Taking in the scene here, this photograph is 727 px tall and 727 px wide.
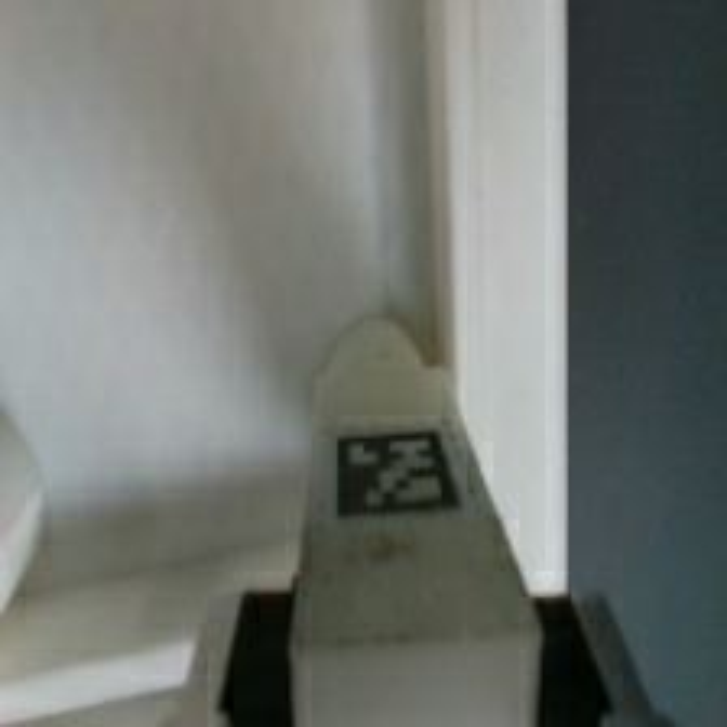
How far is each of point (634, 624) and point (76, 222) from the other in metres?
0.183

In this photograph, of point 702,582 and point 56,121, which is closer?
point 56,121

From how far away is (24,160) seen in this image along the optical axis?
0.134 metres

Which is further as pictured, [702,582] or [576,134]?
[702,582]

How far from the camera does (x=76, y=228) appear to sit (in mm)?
137

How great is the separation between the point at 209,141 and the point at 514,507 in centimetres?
9.5

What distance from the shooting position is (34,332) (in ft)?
0.462

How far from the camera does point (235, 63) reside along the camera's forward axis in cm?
13.3

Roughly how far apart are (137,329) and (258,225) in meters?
0.037

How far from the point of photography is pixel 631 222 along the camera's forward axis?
0.150 meters

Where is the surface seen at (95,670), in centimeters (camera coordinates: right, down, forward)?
(-6.9, 4.5, 13.0)

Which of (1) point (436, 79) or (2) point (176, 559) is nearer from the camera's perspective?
(1) point (436, 79)

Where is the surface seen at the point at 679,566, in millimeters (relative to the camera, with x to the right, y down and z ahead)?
(102, 39, 169)

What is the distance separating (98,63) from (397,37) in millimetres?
77

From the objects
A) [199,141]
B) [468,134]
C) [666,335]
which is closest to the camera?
[468,134]

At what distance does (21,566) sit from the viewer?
0.465 ft

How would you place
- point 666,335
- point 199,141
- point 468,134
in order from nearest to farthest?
point 468,134 → point 199,141 → point 666,335

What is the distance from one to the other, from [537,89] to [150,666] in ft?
0.399

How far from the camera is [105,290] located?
0.140 m

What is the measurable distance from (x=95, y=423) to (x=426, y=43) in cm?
10.9

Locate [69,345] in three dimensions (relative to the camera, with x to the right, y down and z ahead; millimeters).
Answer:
(-82, -2, 142)

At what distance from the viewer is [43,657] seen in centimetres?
13.5

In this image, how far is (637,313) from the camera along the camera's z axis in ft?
0.507
